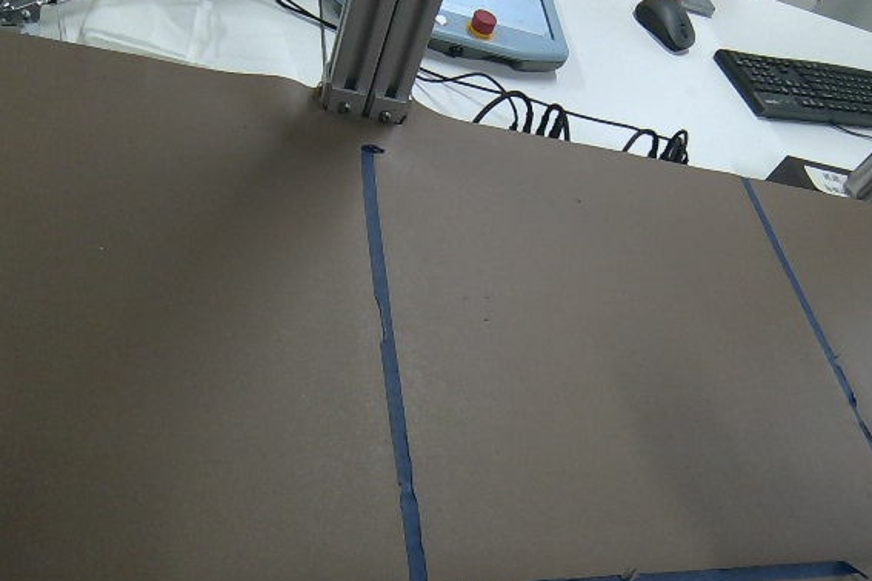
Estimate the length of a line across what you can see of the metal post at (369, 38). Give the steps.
Real span: about 6.4 cm
Edges: (337, 30), (423, 53)
Apparent span = sqrt((423 - 337)^2 + (53 - 30)^2) = 89 px
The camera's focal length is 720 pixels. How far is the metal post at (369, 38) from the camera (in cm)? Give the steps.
Distance from the camera = focal length * real span / apparent span = 720 * 6.4 / 89 = 51.8 cm
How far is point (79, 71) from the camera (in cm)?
49.0
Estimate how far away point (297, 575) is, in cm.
35.5
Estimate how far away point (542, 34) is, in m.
0.897
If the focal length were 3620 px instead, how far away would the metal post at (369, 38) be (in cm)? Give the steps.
Distance from the camera = focal length * real span / apparent span = 3620 * 6.4 / 89 = 260.3 cm
